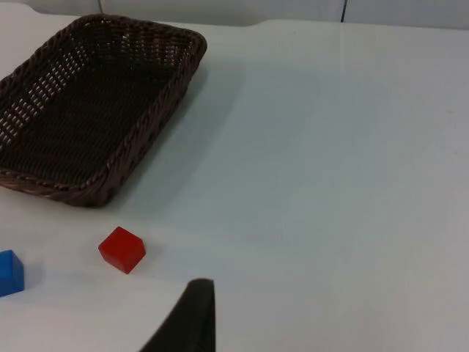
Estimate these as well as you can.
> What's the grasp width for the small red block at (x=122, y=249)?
0.036 m
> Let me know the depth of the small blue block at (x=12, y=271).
0.400 m
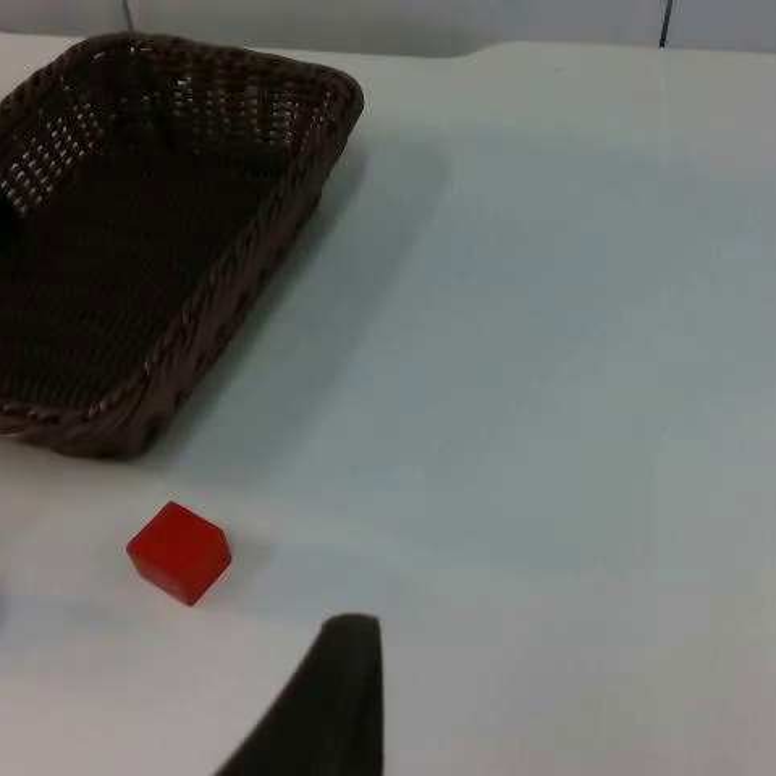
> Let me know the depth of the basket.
0.624 m
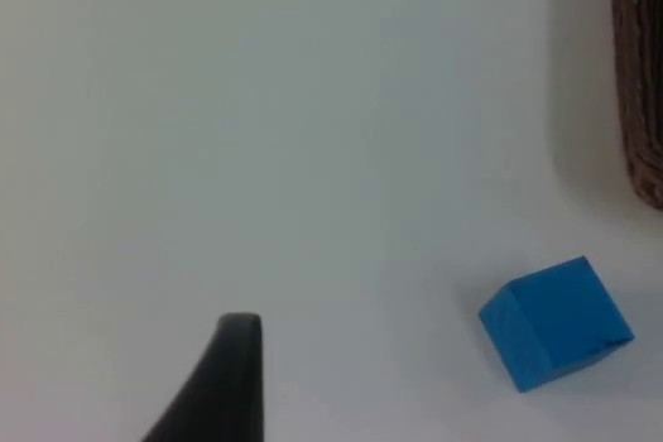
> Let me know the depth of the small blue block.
0.399 m
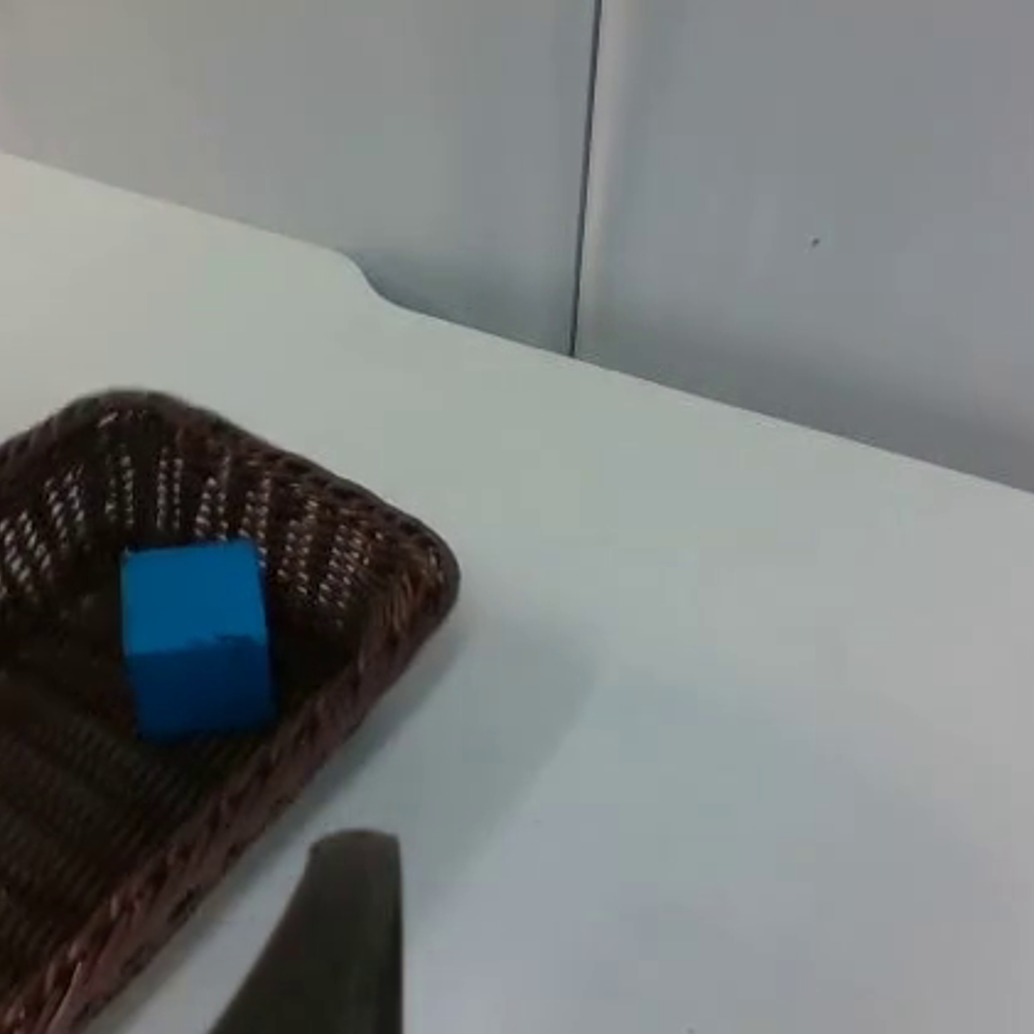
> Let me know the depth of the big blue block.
0.519 m
